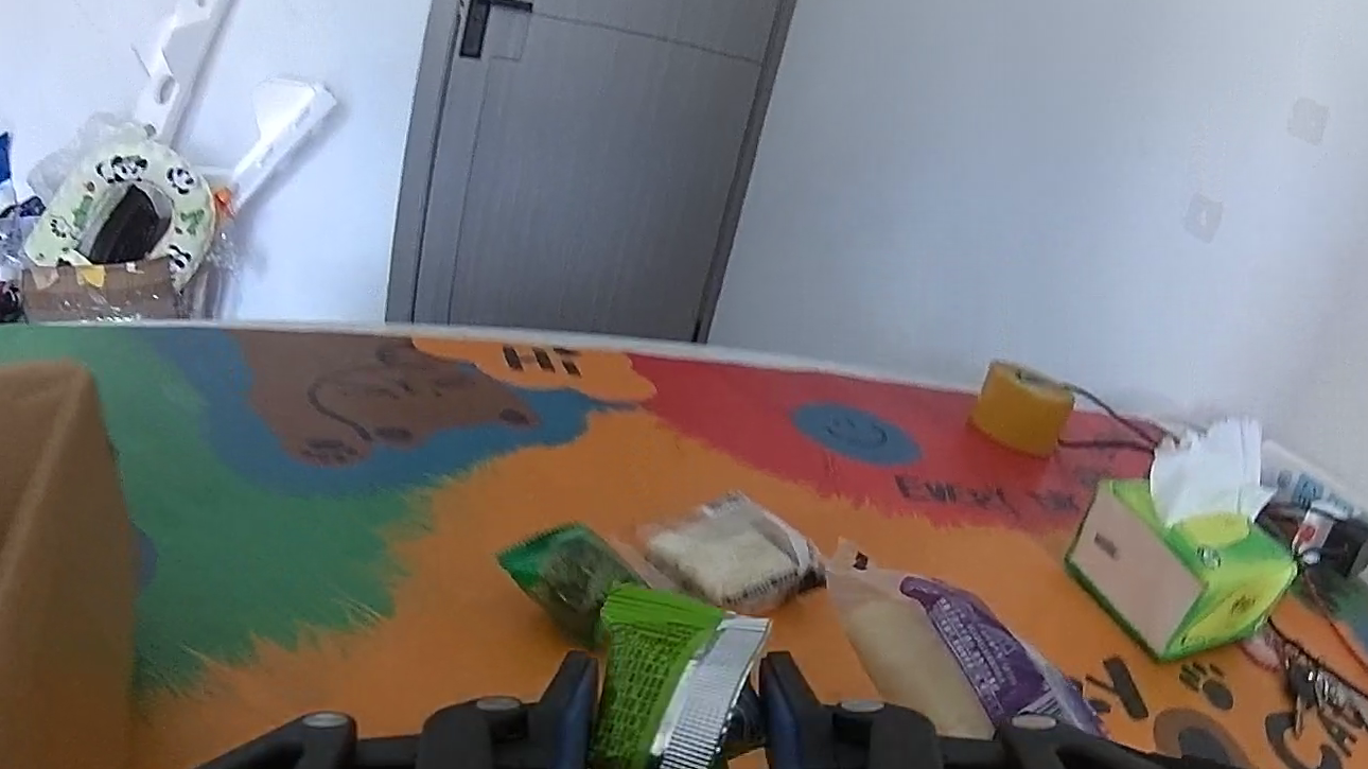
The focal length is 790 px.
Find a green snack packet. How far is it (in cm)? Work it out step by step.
Pixel: (562, 566)
Edge pixels: (542, 606), (605, 543)
Span in pixels = sqrt((605 - 542)^2 + (606 - 543)^2) = 89 px
Physical span ≈ 3.3 cm
Depth = focal length * physical span / span in pixels = 790 * 3.3 / 89 = 29.3 cm
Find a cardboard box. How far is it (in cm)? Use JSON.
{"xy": [1198, 586], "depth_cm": 33.4}
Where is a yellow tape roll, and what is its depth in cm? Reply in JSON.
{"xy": [1021, 408], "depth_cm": 57.2}
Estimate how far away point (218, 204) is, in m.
1.309
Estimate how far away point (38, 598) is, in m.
0.126
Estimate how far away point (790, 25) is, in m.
1.715
